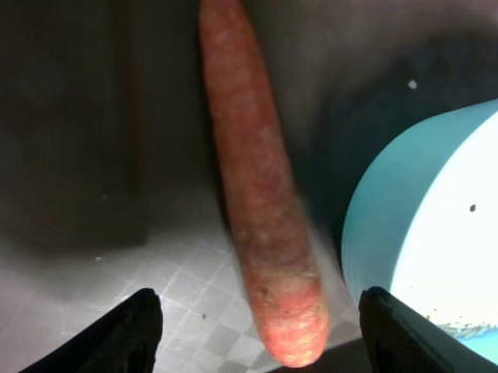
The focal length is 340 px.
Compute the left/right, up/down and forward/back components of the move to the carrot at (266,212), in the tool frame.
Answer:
Right: 0.3 centimeters, up: 2.0 centimeters, forward: 1.7 centimeters.
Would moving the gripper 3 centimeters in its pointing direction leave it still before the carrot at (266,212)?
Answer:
No.
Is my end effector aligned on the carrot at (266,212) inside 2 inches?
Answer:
Yes.
